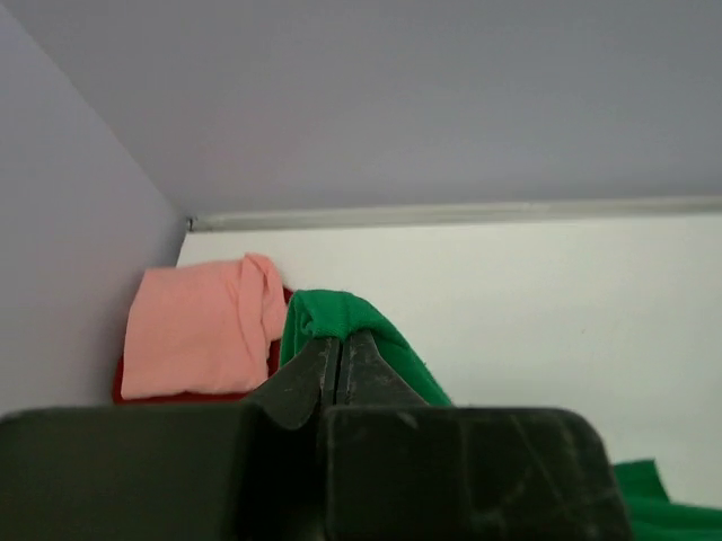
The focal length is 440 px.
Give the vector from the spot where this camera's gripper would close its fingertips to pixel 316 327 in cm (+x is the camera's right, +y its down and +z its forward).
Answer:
(-0.8, -0.1, -1.7)

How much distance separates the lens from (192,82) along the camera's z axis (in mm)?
572

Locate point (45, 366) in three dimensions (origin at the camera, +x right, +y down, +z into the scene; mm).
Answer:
(-391, 110, 536)

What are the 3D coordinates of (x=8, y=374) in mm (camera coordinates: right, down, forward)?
(-399, 110, 490)

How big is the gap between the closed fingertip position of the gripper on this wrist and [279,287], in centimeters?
54.0

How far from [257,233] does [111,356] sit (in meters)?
0.298

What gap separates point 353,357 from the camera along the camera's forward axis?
0.346 feet

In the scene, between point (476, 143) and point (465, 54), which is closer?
point (465, 54)

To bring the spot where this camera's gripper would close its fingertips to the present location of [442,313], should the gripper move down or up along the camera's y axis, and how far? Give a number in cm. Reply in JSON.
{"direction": "down", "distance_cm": 3.8}

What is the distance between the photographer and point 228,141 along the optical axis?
659 mm

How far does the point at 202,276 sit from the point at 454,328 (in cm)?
39.0

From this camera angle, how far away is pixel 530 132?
1.991 feet

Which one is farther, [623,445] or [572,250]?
[572,250]

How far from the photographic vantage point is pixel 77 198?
1.936 feet

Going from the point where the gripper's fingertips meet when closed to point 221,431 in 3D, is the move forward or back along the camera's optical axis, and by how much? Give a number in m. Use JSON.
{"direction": "back", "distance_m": 0.115}

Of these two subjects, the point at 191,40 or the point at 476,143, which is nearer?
the point at 191,40

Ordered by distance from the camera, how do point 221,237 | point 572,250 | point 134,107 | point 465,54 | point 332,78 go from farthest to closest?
1. point 221,237
2. point 572,250
3. point 134,107
4. point 332,78
5. point 465,54

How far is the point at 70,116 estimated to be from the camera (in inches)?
22.83

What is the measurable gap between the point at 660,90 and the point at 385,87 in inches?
13.35

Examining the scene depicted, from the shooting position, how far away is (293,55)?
53.0cm

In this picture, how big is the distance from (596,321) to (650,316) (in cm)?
7.3

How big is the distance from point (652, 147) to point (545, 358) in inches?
13.16

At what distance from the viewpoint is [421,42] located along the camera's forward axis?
505mm

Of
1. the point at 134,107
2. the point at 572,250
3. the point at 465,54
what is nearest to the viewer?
the point at 465,54

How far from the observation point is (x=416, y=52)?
1.693 feet

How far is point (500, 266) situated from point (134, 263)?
1.893 ft

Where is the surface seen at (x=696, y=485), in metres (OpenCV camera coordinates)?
(0.378, 0.237, 0.497)
